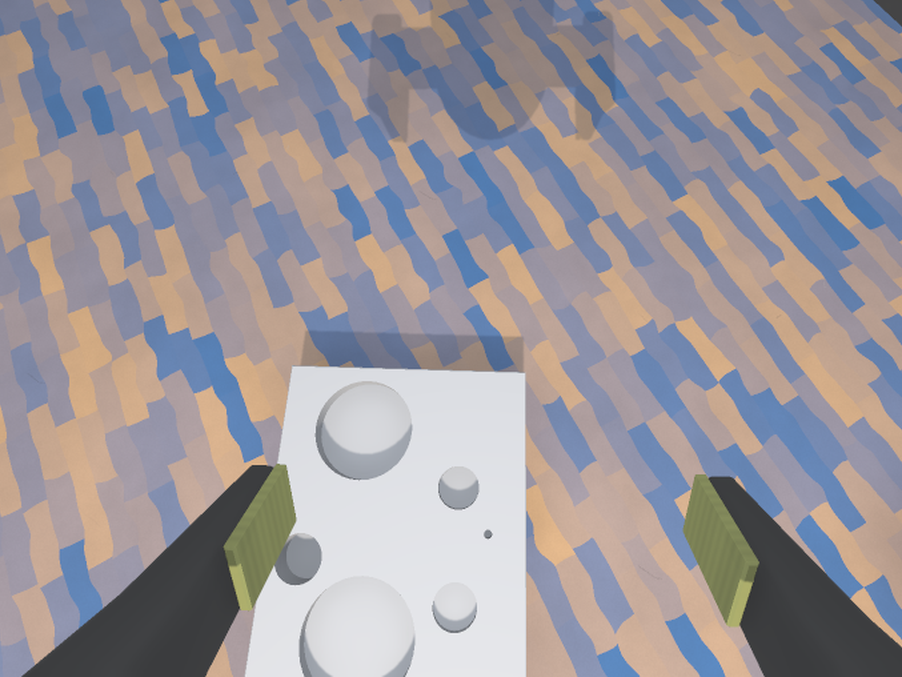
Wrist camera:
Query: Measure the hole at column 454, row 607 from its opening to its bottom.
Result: 3 mm
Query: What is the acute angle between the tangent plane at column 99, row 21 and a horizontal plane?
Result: 0 degrees
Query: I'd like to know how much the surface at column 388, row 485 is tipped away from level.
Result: 0 degrees
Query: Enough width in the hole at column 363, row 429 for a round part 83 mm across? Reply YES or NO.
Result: NO
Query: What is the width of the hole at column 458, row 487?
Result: 20 mm
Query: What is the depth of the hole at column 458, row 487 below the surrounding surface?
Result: 7 mm
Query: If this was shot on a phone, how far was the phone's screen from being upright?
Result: 74 degrees
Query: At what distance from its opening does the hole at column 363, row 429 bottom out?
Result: 10 mm
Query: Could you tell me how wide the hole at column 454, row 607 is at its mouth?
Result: 21 mm
